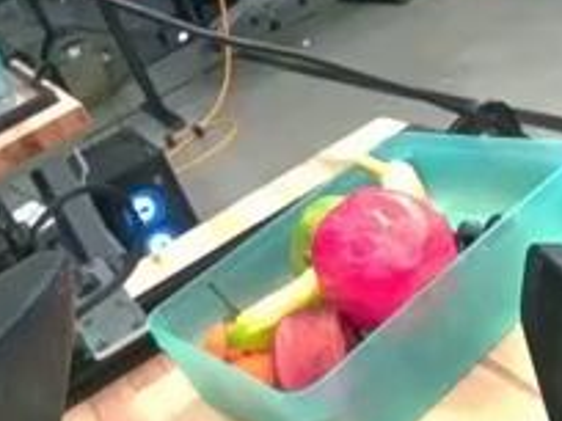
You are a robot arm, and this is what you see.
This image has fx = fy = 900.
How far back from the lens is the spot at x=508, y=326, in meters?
0.54
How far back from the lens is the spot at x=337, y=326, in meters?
0.52
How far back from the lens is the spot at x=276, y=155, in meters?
3.44
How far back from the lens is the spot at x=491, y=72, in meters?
3.29
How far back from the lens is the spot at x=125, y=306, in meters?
0.73
